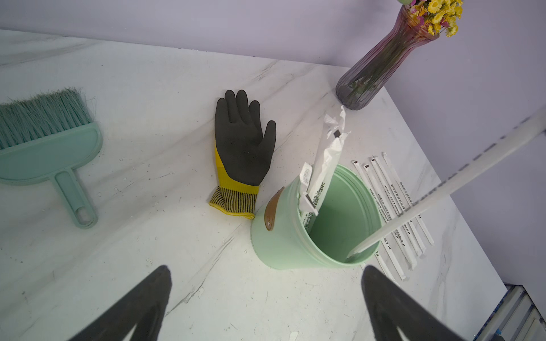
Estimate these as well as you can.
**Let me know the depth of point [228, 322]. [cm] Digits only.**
25.4

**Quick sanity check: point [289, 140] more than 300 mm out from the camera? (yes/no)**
Yes

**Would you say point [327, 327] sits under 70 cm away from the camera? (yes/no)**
Yes

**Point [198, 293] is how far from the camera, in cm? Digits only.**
25.4

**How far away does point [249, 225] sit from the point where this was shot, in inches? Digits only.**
12.4

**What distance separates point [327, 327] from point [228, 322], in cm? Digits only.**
15.6

